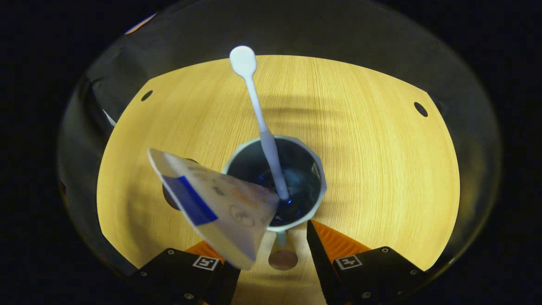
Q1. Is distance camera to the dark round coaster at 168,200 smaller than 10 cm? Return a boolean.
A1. False

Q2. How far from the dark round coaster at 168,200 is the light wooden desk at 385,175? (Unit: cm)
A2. About 36 cm

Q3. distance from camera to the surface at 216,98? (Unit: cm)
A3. About 27 cm

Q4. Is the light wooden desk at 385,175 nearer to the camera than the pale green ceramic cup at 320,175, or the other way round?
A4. The pale green ceramic cup

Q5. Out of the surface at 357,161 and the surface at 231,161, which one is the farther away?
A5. The surface at 357,161

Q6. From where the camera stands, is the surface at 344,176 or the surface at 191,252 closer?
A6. The surface at 191,252

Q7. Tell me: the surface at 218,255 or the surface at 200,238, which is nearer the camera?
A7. The surface at 218,255

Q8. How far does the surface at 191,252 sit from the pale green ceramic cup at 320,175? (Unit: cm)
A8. About 11 cm

